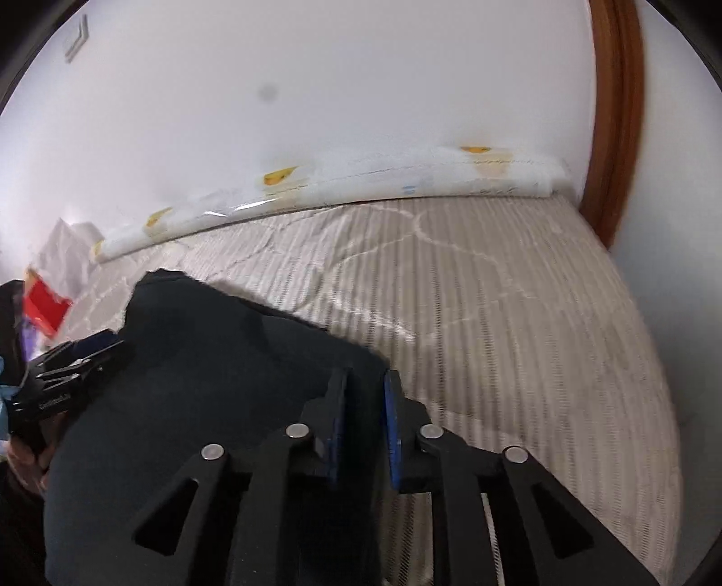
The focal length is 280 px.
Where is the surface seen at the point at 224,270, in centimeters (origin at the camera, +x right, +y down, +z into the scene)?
(-15.7, -4.0, 27.9)

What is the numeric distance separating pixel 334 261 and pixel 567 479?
0.252 m

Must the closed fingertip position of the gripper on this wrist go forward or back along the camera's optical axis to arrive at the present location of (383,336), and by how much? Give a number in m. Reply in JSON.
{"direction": "forward", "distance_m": 0.065}

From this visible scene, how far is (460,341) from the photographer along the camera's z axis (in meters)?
0.181

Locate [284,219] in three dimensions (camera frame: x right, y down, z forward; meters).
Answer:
(-0.101, -0.106, 0.319)

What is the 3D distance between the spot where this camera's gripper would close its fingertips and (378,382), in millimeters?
10

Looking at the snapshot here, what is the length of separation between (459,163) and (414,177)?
0.185 feet

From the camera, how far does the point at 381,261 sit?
24.8 cm

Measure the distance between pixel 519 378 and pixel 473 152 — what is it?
0.874ft

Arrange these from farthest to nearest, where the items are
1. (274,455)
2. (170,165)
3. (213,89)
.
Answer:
(170,165) → (213,89) → (274,455)

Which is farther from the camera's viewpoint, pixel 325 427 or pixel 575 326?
pixel 575 326

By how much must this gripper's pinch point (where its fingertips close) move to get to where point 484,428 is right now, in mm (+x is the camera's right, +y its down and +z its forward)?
(67, 34, 11)

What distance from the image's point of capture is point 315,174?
0.315 meters

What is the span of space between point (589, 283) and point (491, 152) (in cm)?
19.6

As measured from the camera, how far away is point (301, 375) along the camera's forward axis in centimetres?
14.6

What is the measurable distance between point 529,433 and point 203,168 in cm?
50.0

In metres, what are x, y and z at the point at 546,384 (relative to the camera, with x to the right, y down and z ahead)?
(0.115, 0.050, 0.148)

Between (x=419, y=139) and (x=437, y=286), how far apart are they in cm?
21.9

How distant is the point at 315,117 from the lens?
29.4cm

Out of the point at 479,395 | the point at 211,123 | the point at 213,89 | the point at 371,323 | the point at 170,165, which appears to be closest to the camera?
the point at 479,395

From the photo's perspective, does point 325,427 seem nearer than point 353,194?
Yes

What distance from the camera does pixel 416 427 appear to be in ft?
0.282

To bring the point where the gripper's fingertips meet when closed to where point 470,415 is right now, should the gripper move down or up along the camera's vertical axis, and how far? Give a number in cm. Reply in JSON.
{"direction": "down", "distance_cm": 2.7}

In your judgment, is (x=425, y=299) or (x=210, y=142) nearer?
(x=425, y=299)

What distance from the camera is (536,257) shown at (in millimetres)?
221

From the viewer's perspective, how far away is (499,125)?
0.910 feet

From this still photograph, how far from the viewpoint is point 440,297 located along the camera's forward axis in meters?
0.209
